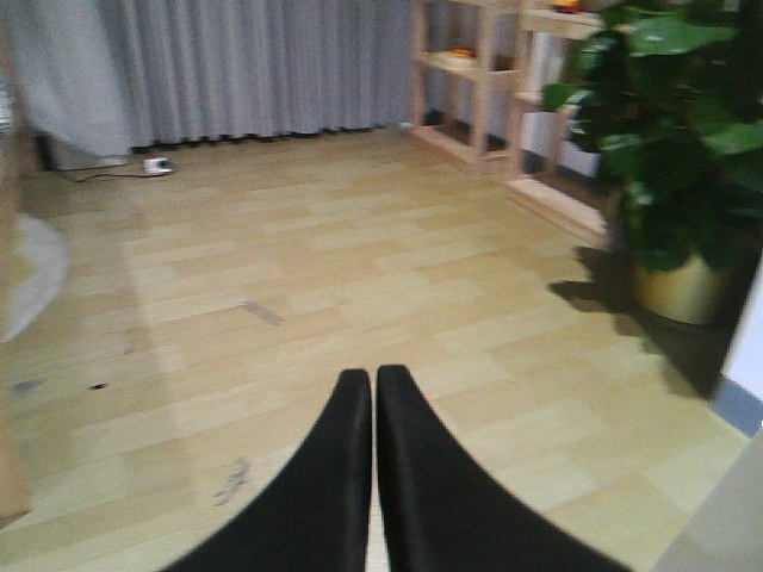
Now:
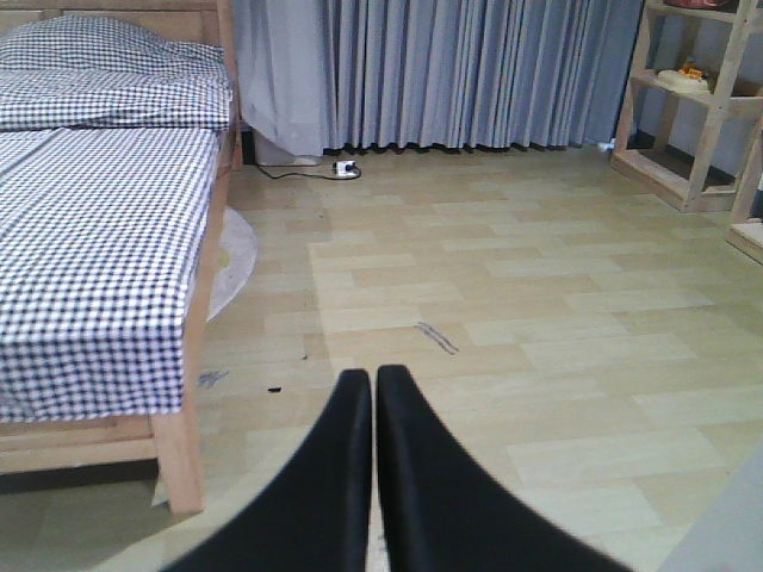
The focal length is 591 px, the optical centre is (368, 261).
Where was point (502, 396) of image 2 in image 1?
[324, 353]
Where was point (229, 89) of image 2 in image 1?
[7, 91]
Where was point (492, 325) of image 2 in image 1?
[313, 294]
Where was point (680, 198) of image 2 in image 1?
[466, 164]
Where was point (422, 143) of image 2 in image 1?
[235, 135]
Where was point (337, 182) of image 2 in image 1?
[150, 180]
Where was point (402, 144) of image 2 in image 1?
[214, 137]
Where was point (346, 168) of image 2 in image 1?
[158, 165]
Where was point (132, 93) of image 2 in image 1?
out of view
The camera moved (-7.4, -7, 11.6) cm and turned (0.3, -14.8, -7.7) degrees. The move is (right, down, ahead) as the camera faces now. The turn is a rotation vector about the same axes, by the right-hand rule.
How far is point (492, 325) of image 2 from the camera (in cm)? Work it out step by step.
Match in image 1: (313, 294)
Lens distortion: small
Corrected for the turn = (313, 294) rotated by (-0.3, 14.8, 7.7) degrees = (462, 300)
Shift in x = 462 - 492 = -30 px
Pixels from centre = 462 - 368 = 94 px
Depth = (focal length × move right - pixels from centre × move ahead) / shift = (591 × (-7.4) - 94 × 11.6) / (-30) = (-4373.4 - 1090.4) / (-30) = -5463.8 / (-30) = 182.1 cm
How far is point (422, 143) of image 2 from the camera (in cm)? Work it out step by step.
Match in image 1: (235, 135)
Lens distortion: small
Corrected for the turn = (235, 135) rotated by (-0.3, 14.8, 7.7) degrees = (407, 135)
Shift in x = 407 - 422 = -15 px
Pixels from centre = 407 - 368 = 39 px
Depth = (focal length × move right - pixels from centre × move ahead) / shift = (591 × (-7.4) - 39 × 11.6) / (-15) = (-4373.4 - 452.4) / (-15) = -4825.8 / (-15) = 321.7 cm
